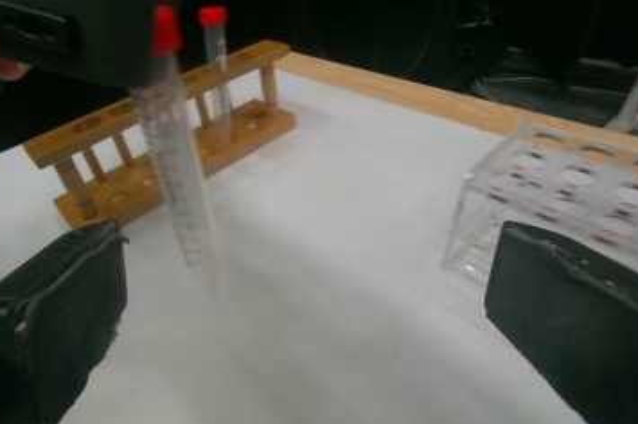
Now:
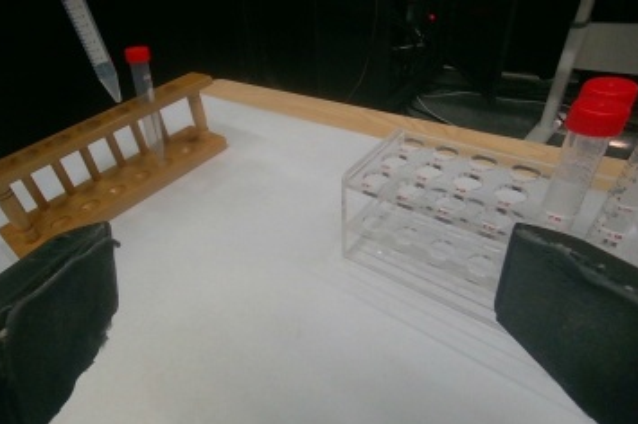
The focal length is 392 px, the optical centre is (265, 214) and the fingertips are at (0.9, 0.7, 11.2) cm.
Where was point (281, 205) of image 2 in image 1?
[363, 197]
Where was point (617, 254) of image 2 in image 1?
out of view
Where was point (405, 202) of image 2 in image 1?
[548, 212]
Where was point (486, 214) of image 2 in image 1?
out of view
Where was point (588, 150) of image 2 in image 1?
out of view
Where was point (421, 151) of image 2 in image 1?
[560, 150]
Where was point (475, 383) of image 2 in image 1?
out of view
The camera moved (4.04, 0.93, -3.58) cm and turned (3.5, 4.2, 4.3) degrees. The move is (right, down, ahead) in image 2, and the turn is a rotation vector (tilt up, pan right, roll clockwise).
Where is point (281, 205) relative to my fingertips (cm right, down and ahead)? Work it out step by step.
Match in image 1: (363, 197)
Lens distortion: small
Without the rotation = (363, 197) rotated by (-3.5, -4.2, -4.3) degrees = (332, 215)
Disparity in x = 332 - 281 = 51 px
Pixels from centre = 332 - 265 = 67 px
Depth = (focal length * move right - pixels from centre * move ahead) / disparity = (392 * 4.04 - 67 * (-3.58)) / 51 = (1583.68 - (-239.86)) / 51 = 1823.54 / 51 = 35.8 cm
Right of the camera = (x - centre x) * depth / focal length = (281 - 265) * 35.8 / 392 = 1.5 cm
Down from the camera = (y - centre y) * depth / focal length = (205 - 214) * 35.8 / 392 = -0.8 cm
Offset = (right, down, depth) - fingertips = (1.5, -0.8, 35.8) - (0.9, 0.7, 11.2) = (0.6, -1.5, 24.6) cm
Between the fingers? no
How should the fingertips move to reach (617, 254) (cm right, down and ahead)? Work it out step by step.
Match in image 1: out of view, so can't triangulate
Depth ~ 18.0 cm
Right of the camera = (x - centre x) * depth / focal length = (617 - 265) * 18.0 / 392 = 16.2 cm
Down from the camera = (y - centre y) * depth / focal length = (254 - 214) * 18.0 / 392 = 1.8 cm
Offset = (right, down, depth) - fingertips = (16.2, 1.8, 18.0) - (0.9, 0.7, 11.2) = (15.3, 1.1, 6.8) cm
Between the fingers? no
